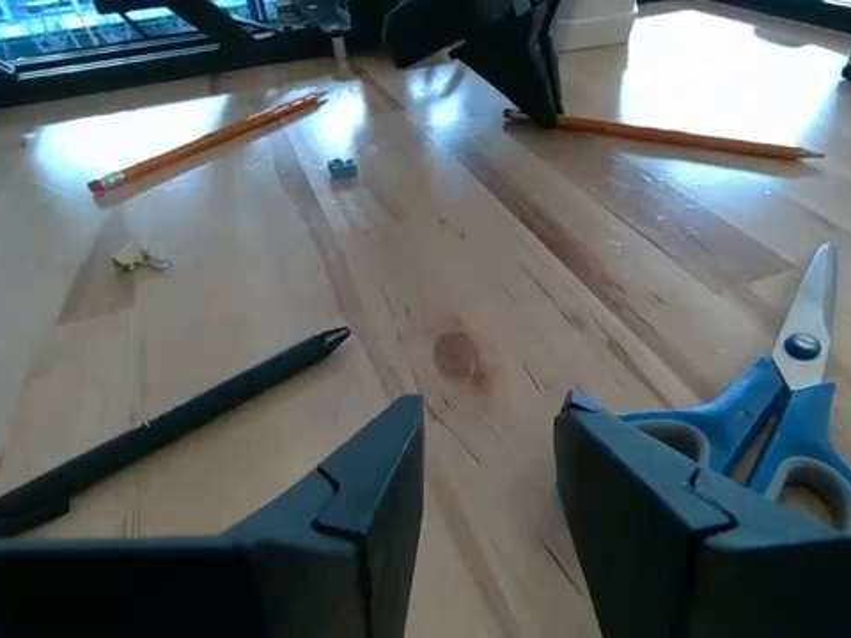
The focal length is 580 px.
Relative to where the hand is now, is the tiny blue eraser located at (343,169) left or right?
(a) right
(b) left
b
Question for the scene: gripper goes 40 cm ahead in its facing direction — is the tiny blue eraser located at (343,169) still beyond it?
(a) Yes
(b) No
b
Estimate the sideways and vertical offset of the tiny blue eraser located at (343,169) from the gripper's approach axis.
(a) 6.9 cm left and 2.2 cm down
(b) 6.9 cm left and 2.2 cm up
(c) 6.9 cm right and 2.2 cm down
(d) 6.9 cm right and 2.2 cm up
b
